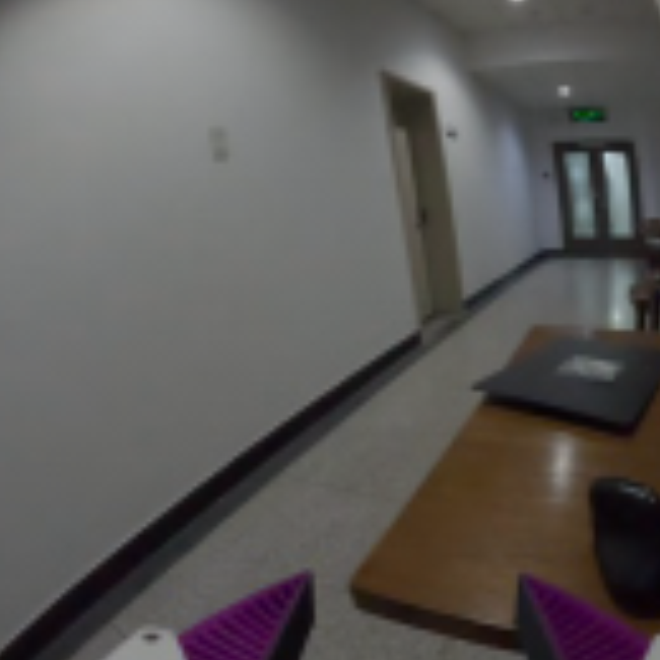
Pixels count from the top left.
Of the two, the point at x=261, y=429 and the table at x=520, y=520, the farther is the point at x=261, y=429.
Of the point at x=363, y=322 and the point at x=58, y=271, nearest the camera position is the point at x=58, y=271.
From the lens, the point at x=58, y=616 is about 1.11 metres away.
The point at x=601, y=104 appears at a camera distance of 5.01 metres.
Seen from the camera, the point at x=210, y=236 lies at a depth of 1.81 metres.
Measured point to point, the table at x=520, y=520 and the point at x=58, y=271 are 1.51 metres apart.
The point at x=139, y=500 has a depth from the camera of 1.52 metres.
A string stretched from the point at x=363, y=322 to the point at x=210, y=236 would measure 1.19 metres.
